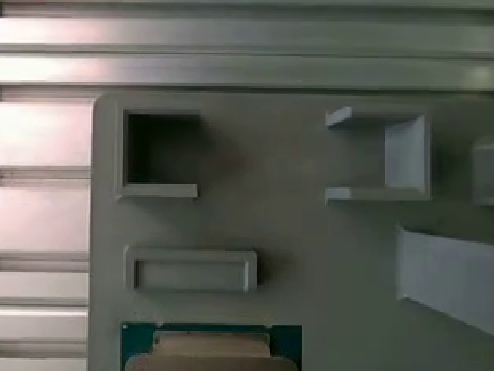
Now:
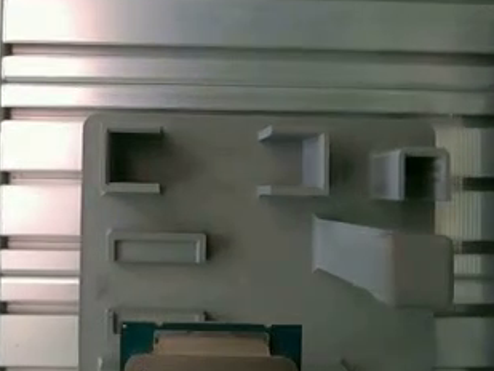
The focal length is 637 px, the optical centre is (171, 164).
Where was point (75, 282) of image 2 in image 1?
[83, 314]
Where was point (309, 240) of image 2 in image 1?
[393, 260]
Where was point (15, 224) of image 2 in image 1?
[4, 238]
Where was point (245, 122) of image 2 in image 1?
[311, 103]
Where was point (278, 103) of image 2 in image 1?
[351, 78]
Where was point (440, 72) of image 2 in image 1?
out of view
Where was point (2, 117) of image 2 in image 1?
out of view
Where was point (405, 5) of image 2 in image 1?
out of view
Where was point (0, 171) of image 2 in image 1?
out of view
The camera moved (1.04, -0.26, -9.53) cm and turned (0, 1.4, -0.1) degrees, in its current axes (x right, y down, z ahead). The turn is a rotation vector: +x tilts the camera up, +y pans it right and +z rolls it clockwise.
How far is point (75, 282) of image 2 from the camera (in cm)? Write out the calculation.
Match in image 1: (83, 314)
Lens distortion: small
Corrected for the turn = (83, 314) rotated by (0, -1.4, 0.1) degrees = (67, 314)
Shift in y = 314 − 282 = 32 px
Pixels from centre = 314 − 164 = 150 px
Depth = (focal length × move down − pixels from centre × move ahead) / shift = (637 × (-0.26) − 150 × (-9.53)) / 32 = (-165.62 − (-1429.5)) / 32 = 1263.88 / 32 = 39.5 cm
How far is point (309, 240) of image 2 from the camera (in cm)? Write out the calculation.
Match in image 1: (393, 260)
Lens distortion: small
Corrected for the turn = (393, 260) rotated by (0, -1.4, 0.1) degrees = (376, 260)
Shift in x = 376 − 309 = 67 px
Pixels from centre = 376 − 171 = 205 px
Depth = (focal length × move right − pixels from centre × move ahead) / shift = (637 × 1.04 − 205 × (-9.53)) / 67 = (662.48 − (-1953.65)) / 67 = 2616.13 / 67 = 39.0 cm
